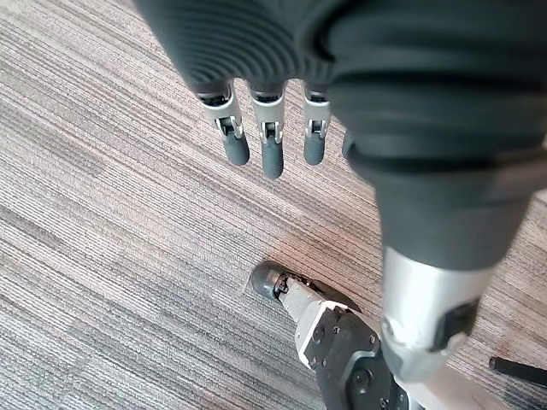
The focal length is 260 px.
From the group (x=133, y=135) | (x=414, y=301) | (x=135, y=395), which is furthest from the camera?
(x=133, y=135)

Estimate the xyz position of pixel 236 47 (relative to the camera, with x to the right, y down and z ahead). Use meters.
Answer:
(-0.011, -0.043, 0.067)

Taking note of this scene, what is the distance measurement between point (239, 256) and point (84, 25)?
55.6 centimetres

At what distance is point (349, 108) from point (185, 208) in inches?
18.21

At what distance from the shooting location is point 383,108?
0.05 metres

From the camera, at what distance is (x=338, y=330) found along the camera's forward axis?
237mm

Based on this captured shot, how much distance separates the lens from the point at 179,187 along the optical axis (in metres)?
0.48

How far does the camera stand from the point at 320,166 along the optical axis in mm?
526

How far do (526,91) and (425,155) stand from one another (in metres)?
0.02

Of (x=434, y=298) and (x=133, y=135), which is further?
(x=133, y=135)

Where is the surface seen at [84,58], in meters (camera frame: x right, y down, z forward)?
(-0.380, -0.300, 0.496)

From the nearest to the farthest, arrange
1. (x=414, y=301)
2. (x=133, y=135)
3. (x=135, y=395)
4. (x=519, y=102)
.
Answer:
(x=519, y=102) < (x=414, y=301) < (x=135, y=395) < (x=133, y=135)

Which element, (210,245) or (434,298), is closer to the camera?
(434,298)

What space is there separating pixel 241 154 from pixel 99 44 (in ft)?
1.82

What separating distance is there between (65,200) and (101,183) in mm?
66

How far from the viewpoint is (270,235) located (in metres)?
0.49

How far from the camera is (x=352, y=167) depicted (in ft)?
0.24

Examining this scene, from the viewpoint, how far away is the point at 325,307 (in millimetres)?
279

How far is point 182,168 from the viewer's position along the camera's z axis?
49.1 cm

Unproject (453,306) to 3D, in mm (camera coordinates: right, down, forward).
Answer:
(43, 23, 64)

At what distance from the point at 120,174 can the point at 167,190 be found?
0.09 metres

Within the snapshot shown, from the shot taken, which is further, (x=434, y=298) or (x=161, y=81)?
(x=161, y=81)

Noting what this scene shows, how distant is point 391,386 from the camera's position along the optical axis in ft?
0.51
